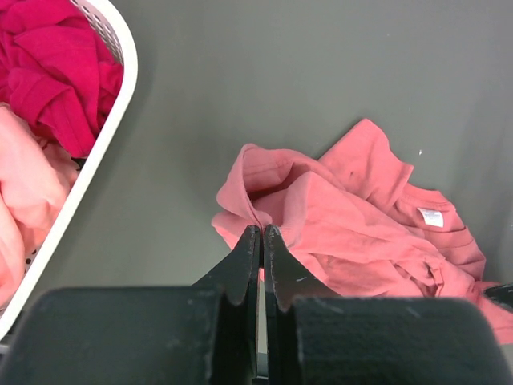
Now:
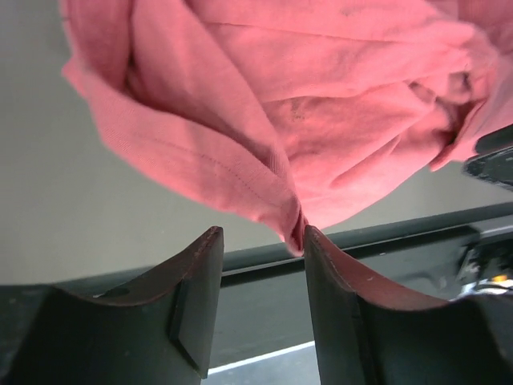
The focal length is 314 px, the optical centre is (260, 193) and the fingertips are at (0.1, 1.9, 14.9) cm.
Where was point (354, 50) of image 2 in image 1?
[370, 241]
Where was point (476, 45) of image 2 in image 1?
[429, 250]
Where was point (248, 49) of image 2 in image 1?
[321, 229]
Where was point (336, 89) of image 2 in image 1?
[359, 256]
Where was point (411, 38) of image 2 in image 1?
[397, 240]
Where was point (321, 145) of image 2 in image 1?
[341, 284]
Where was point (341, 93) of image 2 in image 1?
[360, 260]
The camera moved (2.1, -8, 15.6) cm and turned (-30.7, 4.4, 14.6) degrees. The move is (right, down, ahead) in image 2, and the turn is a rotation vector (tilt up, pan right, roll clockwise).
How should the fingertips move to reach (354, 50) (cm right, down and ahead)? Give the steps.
Match in image 1: (370, 241)
Lens distortion: too large to triangulate
Depth by eye ≈ 15.5 cm
Right of the camera = (x − centre x) × depth ÷ focal length = (354 − 260) × 15.5 ÷ 314 = 4.6 cm
Down from the camera = (y − centre y) × depth ÷ focal length = (50 − 193) × 15.5 ÷ 314 = -7.1 cm
From the fingertips = (right, down, depth) − fingertips = (4.6, -7.1, 15.5) − (0.1, 1.9, 14.9) = (4.5, -9.0, 0.6) cm
Between the fingers? no
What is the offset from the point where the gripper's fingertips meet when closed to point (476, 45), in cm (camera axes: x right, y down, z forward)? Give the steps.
Match in image 1: (429, 250)
Lens distortion: small
Corrected for the turn = (429, 250) rotated by (30.7, -4.4, -14.6) degrees = (399, 34)
Disparity in x = 399 − 476 = -77 px
Pixels from centre = 399 − 260 = 139 px
Depth = (focal length × move right − pixels from centre × move ahead) ÷ disparity = (314 × 2.1 − 139 × 15.6) ÷ (-77) = (659.4 − 2168.4) ÷ (-77) = -1509 ÷ (-77) = 19.6 cm
Right of the camera ≈ 13.7 cm
Down from the camera ≈ -9.4 cm
From the fingertips = (right, down, depth) − fingertips = (13.7, -9.4, 19.6) − (0.1, 1.9, 14.9) = (13.6, -11.3, 4.7) cm
Between the fingers? no
